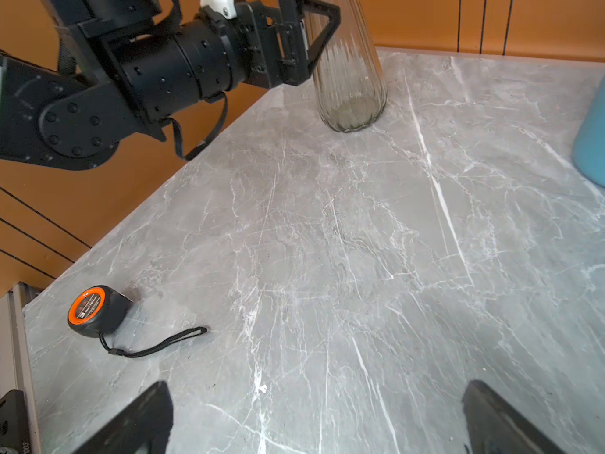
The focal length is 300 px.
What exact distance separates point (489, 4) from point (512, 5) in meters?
0.03

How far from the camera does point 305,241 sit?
1.145 ft

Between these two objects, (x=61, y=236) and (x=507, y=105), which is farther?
(x=61, y=236)

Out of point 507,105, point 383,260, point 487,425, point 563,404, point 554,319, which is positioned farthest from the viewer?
point 507,105

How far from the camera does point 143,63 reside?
22.8cm

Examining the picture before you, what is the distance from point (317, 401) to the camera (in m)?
0.25

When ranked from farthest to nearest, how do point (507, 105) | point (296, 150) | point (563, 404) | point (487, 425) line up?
point (296, 150)
point (507, 105)
point (563, 404)
point (487, 425)

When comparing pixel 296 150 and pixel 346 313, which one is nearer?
pixel 346 313

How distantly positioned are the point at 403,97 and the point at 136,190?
1.681 feet

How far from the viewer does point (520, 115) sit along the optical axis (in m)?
0.34

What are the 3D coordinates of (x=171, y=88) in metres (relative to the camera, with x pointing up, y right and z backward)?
(0.103, -0.104, -0.242)

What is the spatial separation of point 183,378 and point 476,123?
43.3cm

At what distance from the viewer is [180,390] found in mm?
299

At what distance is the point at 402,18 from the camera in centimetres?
52.3

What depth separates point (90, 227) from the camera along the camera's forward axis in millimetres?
564

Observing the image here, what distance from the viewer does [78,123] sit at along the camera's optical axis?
205 mm

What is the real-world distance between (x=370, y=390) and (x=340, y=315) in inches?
2.59

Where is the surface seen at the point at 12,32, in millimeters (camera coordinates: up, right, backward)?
(245, -388, -415)

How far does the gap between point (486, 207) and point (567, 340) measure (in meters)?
0.13

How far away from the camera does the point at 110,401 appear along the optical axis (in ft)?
1.06

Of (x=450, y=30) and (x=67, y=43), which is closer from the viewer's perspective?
(x=67, y=43)

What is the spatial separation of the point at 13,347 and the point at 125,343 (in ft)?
0.68

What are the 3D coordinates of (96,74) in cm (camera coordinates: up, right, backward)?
(9.8, -14.0, -20.9)
